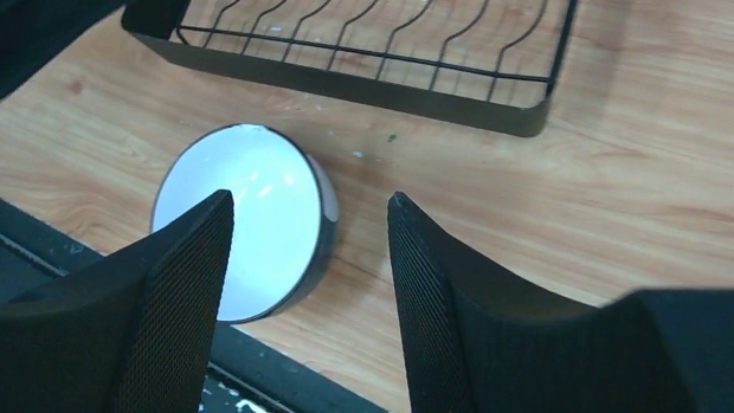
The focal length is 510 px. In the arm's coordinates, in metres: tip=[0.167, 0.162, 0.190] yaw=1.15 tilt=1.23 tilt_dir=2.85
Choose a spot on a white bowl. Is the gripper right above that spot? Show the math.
White bowl: pixel (244, 161)
Going straight down, the gripper lands at: (423, 262)
Offset right in the picture: about -0.098 m
Offset up in the picture: about 0.059 m
Picture right, in the arm's axes = (cos(yaw), sin(yaw)) = (cos(1.15), sin(1.15)) = (0.408, 0.913)
Picture up, in the arm's axes = (-sin(yaw), cos(yaw)) = (-0.913, 0.408)
Move = offset right * picture right + offset up * picture up = -0.098 * (0.408, 0.913) + 0.059 * (-0.913, 0.408) = (-0.094, -0.065) m
Target = tip + move = (0.167, 0.162) + (-0.094, -0.065) = (0.073, 0.097) m
Distance to move = sqrt((-0.094)^2 + (-0.065)^2) = 0.114 m
Lined up (within 0.02 m)? 0.114 >= 0.02, so no
